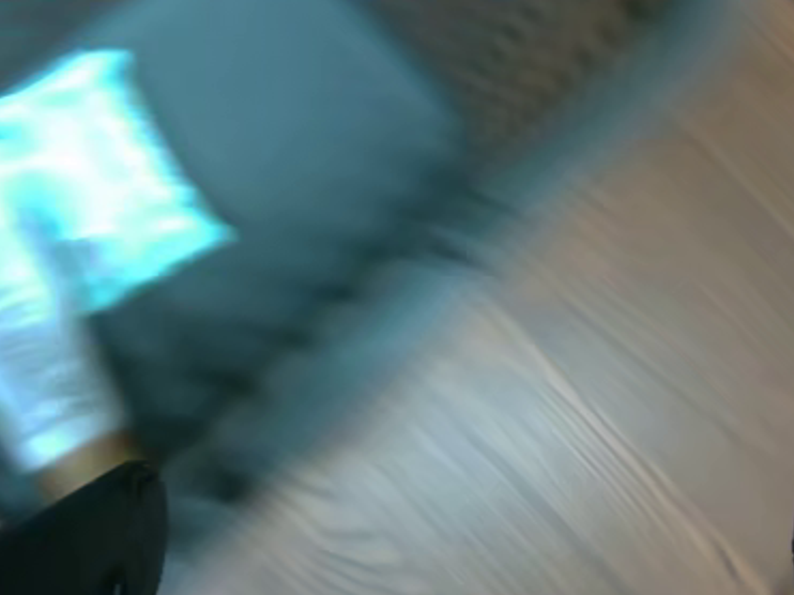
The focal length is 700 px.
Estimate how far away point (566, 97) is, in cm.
52.0
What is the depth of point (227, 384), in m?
0.41
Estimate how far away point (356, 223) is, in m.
0.44
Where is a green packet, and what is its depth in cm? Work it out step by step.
Position in the image: (97, 185)
Edge pixels: (36, 80), (153, 280)
Size in pixels = √((153 - 36)² + (280 - 80)²) = 232 px
Physical size ≈ 14.1 cm
Depth = focal length · physical size / size in pixels = 700 · 14.1 / 232 = 42.5 cm
